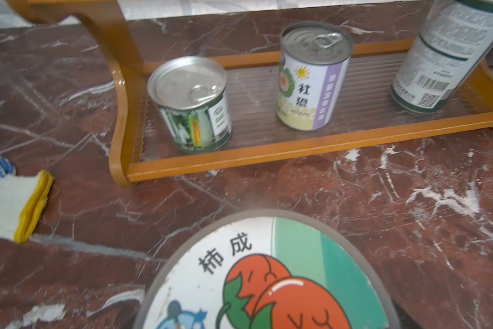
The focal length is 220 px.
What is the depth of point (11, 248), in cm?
20.7
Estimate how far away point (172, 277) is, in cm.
7.5
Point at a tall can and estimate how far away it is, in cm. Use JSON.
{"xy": [473, 12], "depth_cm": 20.3}
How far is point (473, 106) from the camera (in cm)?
32.5
